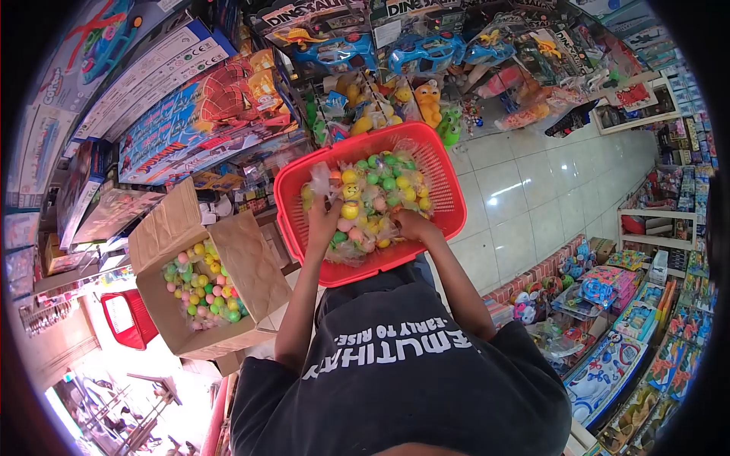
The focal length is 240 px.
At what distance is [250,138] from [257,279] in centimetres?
33.4

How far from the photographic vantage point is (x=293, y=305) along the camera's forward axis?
41.3cm

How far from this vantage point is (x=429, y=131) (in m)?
0.491

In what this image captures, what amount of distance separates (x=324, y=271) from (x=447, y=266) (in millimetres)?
301

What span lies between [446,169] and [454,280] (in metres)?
0.256

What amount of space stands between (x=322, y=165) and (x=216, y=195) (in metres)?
0.578

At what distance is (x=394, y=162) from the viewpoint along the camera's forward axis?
0.631 m

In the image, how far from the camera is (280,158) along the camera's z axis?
1023 mm

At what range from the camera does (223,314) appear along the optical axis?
643 mm

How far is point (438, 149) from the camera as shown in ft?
1.647

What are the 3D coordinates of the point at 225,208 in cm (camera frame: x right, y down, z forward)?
(-80.8, -11.8, 117.4)

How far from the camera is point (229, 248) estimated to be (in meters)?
0.493

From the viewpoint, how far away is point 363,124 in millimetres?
653

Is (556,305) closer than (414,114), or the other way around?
(414,114)

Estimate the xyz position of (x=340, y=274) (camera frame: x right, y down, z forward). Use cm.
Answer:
(-5.9, 10.7, 53.7)

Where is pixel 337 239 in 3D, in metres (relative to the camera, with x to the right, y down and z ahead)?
(-0.073, 0.027, 0.608)

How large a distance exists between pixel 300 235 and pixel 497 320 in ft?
3.998

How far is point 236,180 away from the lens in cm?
74.6

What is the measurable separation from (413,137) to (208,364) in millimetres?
1609
